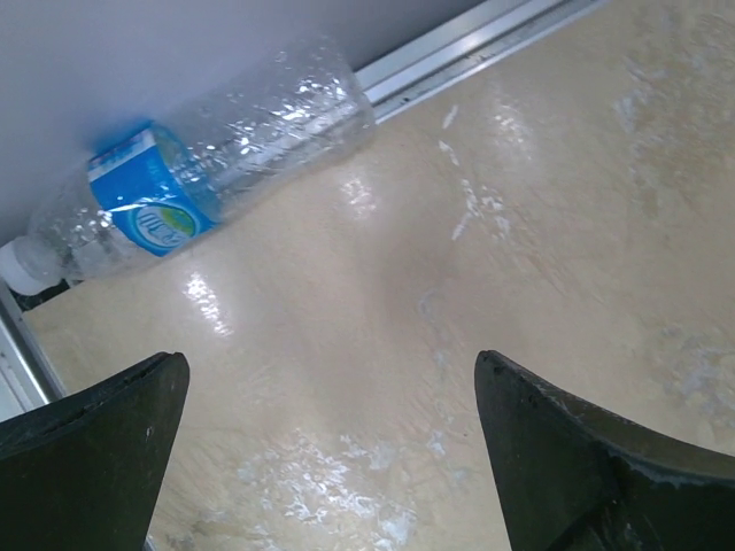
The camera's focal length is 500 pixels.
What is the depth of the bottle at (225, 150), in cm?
26.7
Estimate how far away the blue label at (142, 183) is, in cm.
24.6
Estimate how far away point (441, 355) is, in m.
0.300
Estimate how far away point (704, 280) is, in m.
0.288
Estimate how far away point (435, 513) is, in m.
0.311
